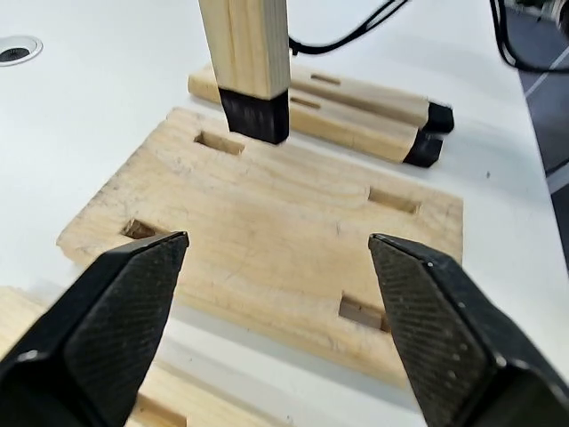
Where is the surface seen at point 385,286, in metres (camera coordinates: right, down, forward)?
(0.033, 0.019, 0.088)

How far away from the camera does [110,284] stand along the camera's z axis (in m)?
0.060

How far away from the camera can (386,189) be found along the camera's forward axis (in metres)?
0.204

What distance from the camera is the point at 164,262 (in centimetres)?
8.4

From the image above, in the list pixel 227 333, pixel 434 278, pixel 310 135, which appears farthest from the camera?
pixel 310 135

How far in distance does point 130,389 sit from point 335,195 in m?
0.163

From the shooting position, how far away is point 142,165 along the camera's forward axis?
0.191m

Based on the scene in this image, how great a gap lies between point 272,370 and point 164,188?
0.135 metres

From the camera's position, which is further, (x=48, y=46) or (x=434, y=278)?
(x=48, y=46)

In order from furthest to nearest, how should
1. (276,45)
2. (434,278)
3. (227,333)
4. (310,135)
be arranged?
(310,135), (227,333), (276,45), (434,278)

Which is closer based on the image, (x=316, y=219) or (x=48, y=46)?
(x=316, y=219)

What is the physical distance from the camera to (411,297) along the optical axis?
0.230 feet

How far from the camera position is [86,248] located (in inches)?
6.33

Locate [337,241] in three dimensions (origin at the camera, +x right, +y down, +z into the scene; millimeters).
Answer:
(34, 9, 174)

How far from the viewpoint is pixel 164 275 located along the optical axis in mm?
84

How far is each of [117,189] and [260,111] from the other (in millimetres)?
110

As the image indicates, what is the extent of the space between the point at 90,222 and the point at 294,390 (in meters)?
0.156

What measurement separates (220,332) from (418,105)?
26.6 cm

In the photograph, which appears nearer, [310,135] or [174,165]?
[174,165]

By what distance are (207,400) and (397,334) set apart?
9.7 centimetres

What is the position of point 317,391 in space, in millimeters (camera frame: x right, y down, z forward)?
(19, 91, 150)

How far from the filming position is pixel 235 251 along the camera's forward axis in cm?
16.2

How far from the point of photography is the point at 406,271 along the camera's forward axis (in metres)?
0.073
